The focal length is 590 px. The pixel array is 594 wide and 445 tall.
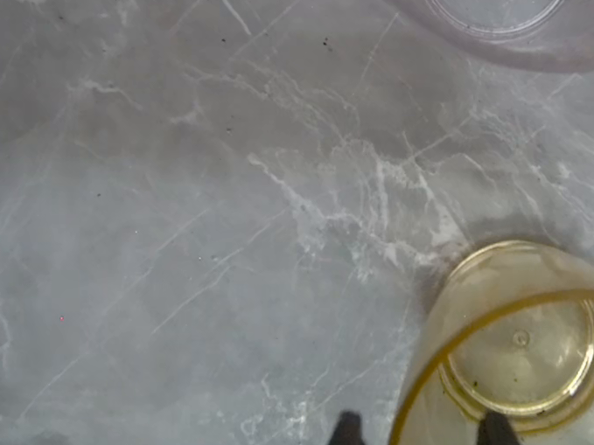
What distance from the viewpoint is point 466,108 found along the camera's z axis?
17.6 centimetres

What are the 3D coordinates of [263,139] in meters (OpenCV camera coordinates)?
(-0.009, -0.026, 0.192)

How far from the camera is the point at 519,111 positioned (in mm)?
172

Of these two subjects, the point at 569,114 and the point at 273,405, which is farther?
the point at 273,405

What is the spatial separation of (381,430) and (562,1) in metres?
0.140

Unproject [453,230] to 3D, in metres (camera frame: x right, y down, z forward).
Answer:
(0.050, 0.002, 0.184)

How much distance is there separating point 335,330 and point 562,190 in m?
0.084

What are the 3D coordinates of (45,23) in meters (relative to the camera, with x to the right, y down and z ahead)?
(-0.078, -0.061, 0.201)

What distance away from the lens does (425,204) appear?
0.184m

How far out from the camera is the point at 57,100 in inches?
8.08

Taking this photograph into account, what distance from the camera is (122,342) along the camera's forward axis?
0.216 meters

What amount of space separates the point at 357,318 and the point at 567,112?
9.1 cm

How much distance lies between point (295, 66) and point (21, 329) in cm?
11.9

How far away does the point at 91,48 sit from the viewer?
20.0 centimetres

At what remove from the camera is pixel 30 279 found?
0.219 m

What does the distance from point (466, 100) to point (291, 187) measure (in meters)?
0.061

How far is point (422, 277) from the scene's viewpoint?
0.189 m

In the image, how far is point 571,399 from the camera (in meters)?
0.170

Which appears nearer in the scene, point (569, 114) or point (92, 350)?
point (569, 114)

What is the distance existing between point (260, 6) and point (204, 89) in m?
0.030
